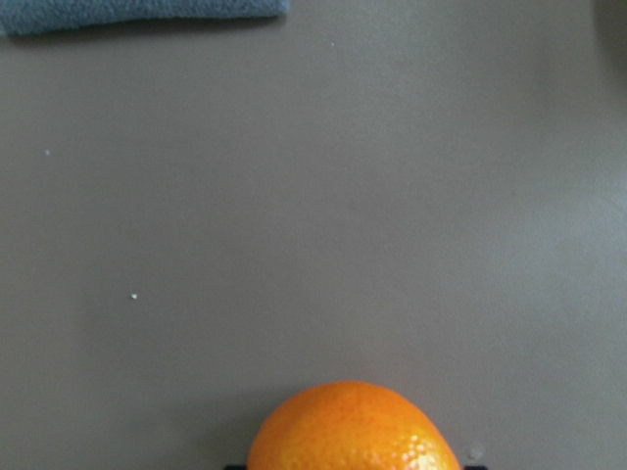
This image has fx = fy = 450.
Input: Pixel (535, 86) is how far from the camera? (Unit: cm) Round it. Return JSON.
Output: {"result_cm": 19}
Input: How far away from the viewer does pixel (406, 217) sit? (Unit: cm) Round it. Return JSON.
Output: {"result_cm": 18}
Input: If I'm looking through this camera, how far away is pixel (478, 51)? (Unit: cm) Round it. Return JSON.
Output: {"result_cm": 19}
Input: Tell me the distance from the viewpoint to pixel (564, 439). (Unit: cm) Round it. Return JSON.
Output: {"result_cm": 18}
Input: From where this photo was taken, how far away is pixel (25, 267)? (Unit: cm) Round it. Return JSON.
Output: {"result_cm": 18}
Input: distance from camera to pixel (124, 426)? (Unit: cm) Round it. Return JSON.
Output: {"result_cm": 17}
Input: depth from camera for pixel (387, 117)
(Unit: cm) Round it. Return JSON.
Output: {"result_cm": 19}
